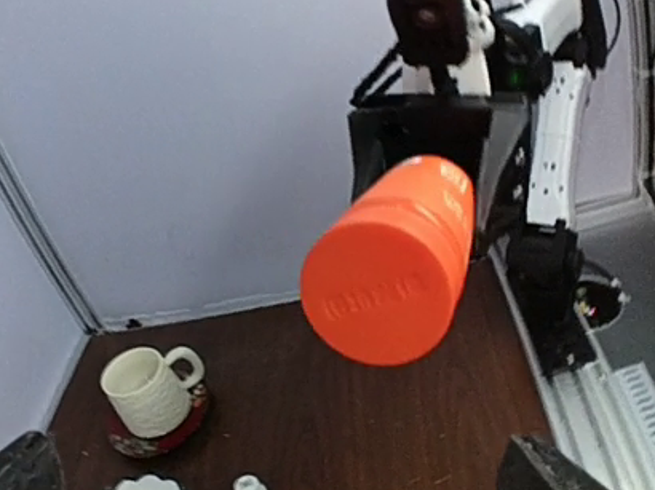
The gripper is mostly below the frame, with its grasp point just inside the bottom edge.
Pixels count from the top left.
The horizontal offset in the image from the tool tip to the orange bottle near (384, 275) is 1.2 inches to the right.
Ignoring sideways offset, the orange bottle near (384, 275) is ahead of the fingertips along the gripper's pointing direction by 2.9 inches.
